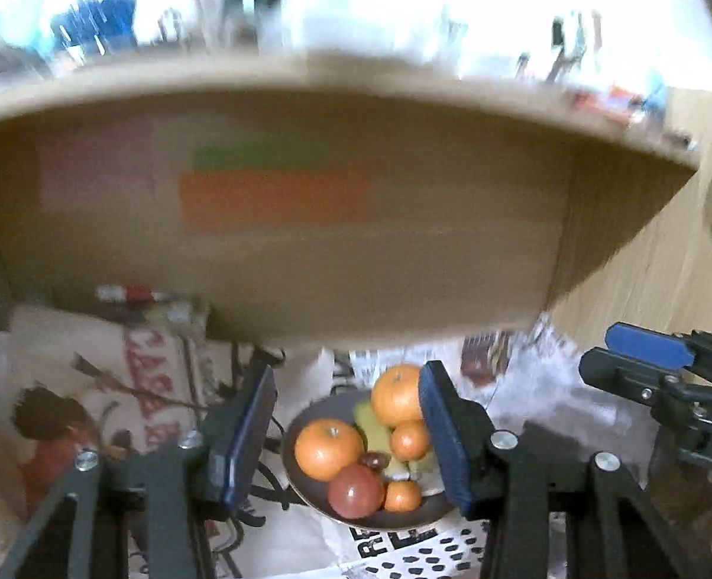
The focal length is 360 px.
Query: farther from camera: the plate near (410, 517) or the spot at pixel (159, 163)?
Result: spot at pixel (159, 163)
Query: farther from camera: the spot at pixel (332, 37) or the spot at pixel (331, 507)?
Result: spot at pixel (331, 507)
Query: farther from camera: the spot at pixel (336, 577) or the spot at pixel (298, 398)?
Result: spot at pixel (298, 398)
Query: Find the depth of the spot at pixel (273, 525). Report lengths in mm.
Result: 260
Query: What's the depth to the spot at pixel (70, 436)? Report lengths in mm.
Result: 235
